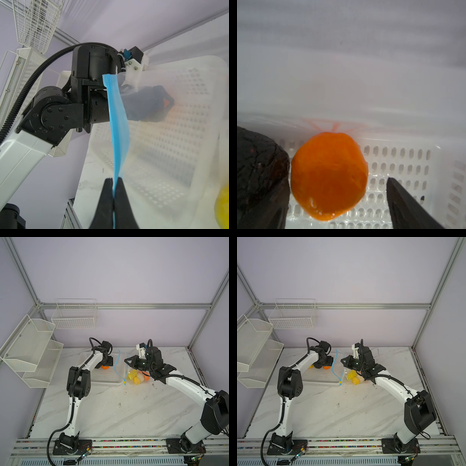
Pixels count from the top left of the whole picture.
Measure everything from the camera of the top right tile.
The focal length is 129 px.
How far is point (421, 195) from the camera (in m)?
0.141
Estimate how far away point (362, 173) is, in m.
0.094
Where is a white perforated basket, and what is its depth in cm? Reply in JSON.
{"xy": [407, 158], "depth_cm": 13.6}
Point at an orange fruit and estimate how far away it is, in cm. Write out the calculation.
Location: (327, 178)
Edges: (292, 193), (363, 157)
Span in pixels = √((363 - 292)² + (193 - 157)²) = 80 px
Physical span ≈ 5.7 cm
Depth = focal length · physical span / span in pixels = 129 · 5.7 / 80 = 9.2 cm
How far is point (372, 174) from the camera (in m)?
0.136
